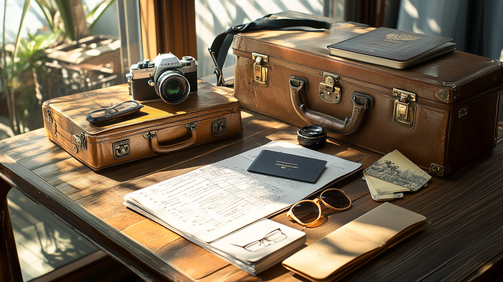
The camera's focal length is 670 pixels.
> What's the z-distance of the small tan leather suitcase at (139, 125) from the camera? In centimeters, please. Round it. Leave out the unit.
124
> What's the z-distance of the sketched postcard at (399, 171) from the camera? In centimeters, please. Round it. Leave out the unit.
121
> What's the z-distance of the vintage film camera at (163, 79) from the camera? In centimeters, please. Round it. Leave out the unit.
128
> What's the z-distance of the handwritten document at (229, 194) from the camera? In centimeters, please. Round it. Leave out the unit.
113
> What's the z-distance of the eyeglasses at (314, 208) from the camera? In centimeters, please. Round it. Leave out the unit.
112
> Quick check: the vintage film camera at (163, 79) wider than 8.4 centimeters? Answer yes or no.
yes
